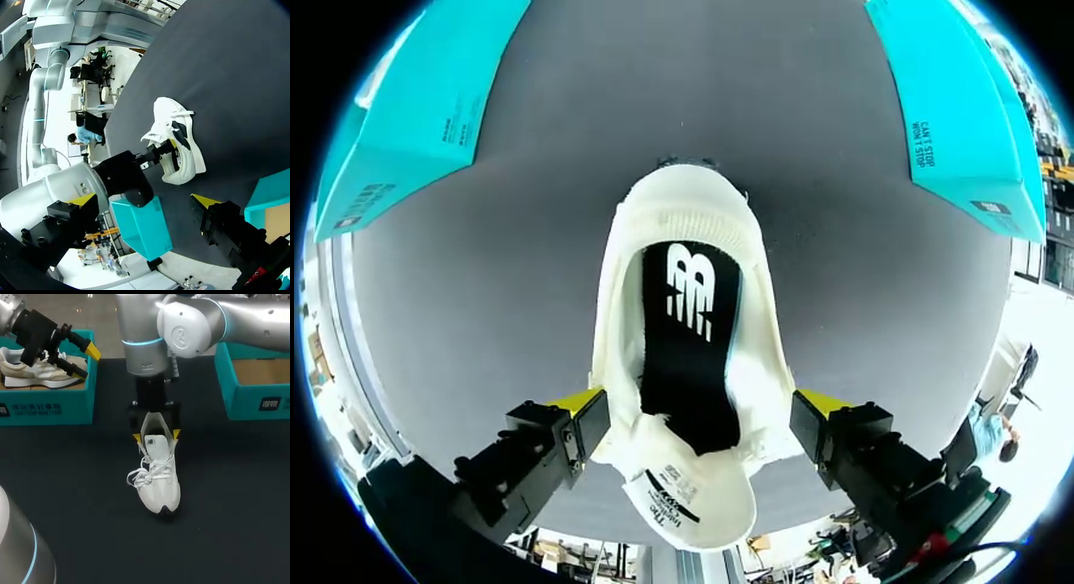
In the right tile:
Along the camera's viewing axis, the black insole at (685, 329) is 0.15 meters out.
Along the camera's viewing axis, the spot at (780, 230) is 0.18 meters out.
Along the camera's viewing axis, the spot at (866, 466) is 0.05 meters out.
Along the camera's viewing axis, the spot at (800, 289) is 0.20 meters out.
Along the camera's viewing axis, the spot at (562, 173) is 0.15 meters out.
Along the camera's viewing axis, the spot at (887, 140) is 0.17 meters out.
